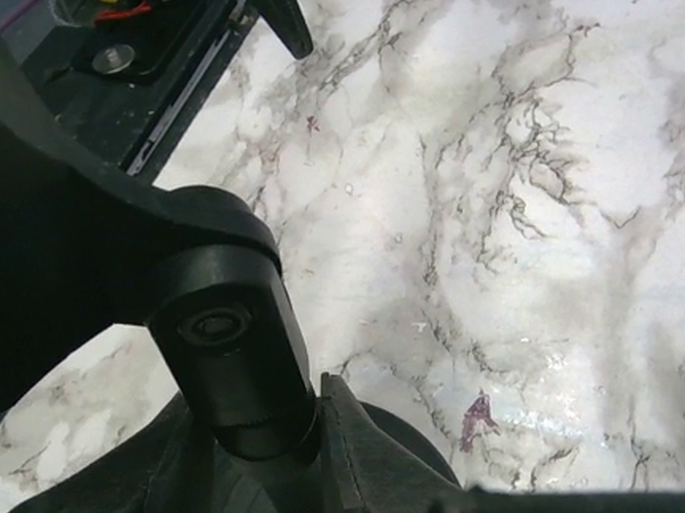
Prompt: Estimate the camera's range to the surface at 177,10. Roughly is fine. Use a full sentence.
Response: In camera coordinates, the surface at 177,10 has a depth of 18 in.

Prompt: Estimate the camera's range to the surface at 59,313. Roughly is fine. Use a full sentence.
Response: In camera coordinates, the surface at 59,313 has a depth of 3 in.

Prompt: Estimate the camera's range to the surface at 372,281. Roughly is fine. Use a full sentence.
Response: In camera coordinates, the surface at 372,281 has a depth of 12 in.

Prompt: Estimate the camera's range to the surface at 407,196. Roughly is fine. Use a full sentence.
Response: In camera coordinates, the surface at 407,196 has a depth of 13 in.

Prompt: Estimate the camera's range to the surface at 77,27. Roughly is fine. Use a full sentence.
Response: In camera coordinates, the surface at 77,27 has a depth of 18 in.

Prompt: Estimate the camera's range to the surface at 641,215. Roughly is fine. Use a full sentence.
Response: In camera coordinates, the surface at 641,215 has a depth of 12 in.

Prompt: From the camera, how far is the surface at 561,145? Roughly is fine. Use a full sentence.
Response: The distance from the camera to the surface at 561,145 comes out to 14 in.

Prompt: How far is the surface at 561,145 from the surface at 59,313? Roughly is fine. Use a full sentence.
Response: As the crow flies, the surface at 561,145 to the surface at 59,313 is 13 in.

